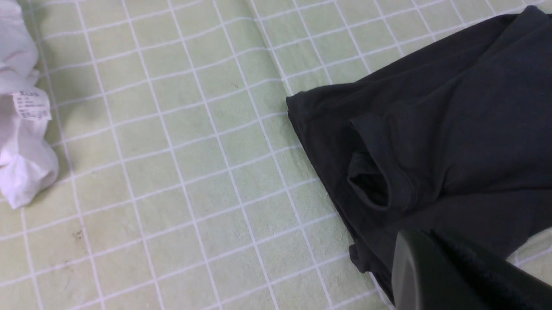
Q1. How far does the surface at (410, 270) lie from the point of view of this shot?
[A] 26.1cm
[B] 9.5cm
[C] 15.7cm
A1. [B] 9.5cm

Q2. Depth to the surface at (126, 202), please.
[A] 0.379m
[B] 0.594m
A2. [A] 0.379m

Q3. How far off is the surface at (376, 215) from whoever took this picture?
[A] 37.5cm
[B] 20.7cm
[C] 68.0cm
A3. [A] 37.5cm

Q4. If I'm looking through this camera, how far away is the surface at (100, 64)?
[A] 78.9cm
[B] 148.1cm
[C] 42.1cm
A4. [C] 42.1cm

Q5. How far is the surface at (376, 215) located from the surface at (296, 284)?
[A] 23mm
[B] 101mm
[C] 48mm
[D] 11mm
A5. [B] 101mm

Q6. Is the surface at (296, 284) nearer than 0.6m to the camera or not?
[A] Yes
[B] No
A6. [A] Yes

